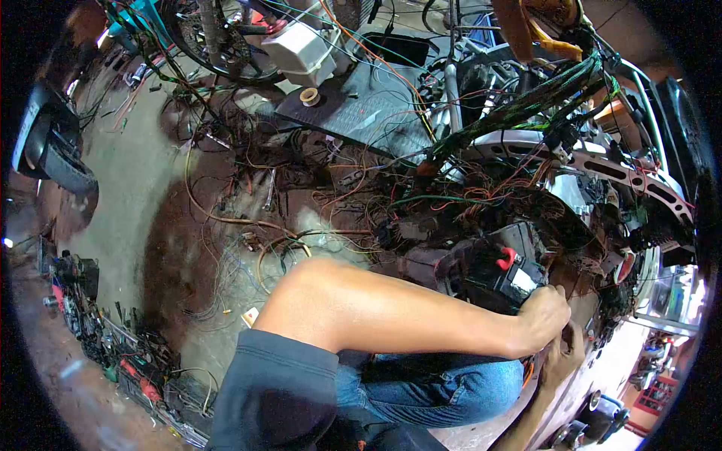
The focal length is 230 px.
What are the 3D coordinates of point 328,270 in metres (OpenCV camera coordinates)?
(-0.029, 0.038, 0.197)

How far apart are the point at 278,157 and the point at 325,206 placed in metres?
0.21

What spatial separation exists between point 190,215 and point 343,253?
0.51 metres

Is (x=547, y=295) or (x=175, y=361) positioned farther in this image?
(x=175, y=361)

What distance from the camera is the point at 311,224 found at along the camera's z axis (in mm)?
637

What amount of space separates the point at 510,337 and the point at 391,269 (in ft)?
1.48

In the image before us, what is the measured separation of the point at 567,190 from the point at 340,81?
1.746 ft

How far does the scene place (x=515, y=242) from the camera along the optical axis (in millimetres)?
400

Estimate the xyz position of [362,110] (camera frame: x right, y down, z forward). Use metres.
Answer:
(0.002, -0.225, 0.408)

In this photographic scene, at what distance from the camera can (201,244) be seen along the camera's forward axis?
1.935 feet

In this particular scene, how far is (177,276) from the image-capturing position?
0.57 metres

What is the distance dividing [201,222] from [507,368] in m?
0.81

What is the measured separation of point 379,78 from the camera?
1.382 ft

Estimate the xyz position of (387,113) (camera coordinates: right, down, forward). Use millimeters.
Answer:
(50, -213, 396)

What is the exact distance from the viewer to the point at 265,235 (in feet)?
2.05

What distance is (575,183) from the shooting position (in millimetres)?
329

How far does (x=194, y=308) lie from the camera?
1.881 ft

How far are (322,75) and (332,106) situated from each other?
0.540 feet

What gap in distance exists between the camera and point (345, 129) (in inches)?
16.03
